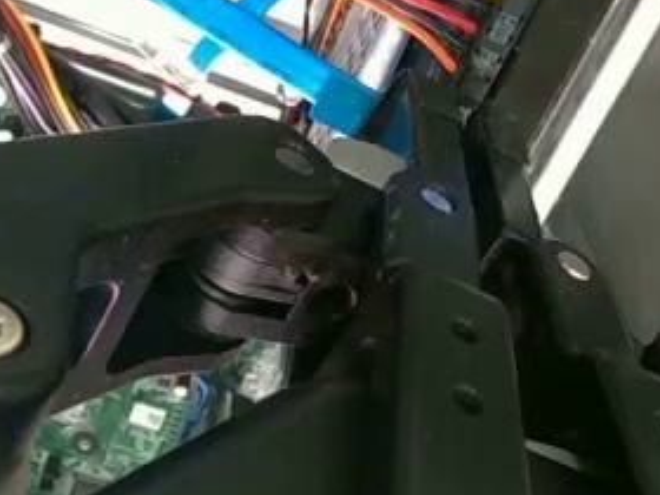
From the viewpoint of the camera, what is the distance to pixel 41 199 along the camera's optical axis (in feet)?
0.281

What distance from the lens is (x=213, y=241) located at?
10.9 centimetres

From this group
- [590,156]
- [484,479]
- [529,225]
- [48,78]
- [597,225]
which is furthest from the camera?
[590,156]

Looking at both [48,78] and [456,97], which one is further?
[48,78]

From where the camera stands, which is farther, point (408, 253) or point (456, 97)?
point (456, 97)

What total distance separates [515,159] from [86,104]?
0.513 ft

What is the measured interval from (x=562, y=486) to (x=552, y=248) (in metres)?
0.046

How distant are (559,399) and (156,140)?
0.175 feet

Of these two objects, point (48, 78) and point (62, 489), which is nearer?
point (48, 78)

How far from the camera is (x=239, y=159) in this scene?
0.353 ft

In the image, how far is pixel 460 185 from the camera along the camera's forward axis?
12.8 cm

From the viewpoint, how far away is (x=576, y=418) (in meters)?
0.102

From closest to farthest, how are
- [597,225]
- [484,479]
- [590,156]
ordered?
[484,479], [597,225], [590,156]

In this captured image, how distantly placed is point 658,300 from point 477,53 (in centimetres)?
11.2

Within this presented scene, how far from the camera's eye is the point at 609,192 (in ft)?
0.951

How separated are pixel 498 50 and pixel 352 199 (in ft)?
0.169

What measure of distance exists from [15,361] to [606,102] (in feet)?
0.419

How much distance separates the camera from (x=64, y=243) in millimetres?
82

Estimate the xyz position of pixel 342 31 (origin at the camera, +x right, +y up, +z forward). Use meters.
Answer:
(0.003, 0.056, 0.238)

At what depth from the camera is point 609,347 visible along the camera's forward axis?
10.8cm

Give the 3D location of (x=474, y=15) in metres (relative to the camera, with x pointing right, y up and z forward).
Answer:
(0.025, 0.039, 0.156)

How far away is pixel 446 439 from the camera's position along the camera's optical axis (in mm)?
77

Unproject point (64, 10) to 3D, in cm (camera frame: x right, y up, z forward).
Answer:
(-9.1, 8.2, 32.2)
